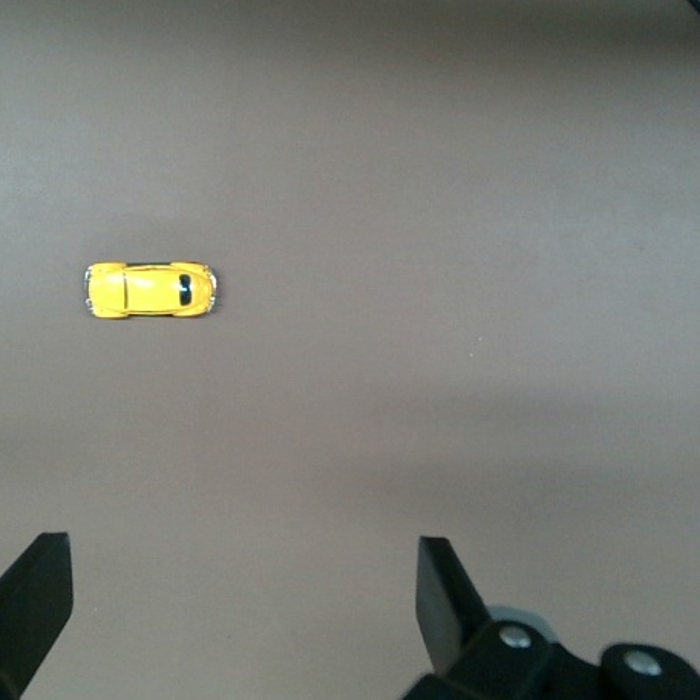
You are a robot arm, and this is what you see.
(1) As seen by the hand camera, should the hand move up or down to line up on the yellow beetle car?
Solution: up
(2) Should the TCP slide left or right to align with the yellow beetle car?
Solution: left
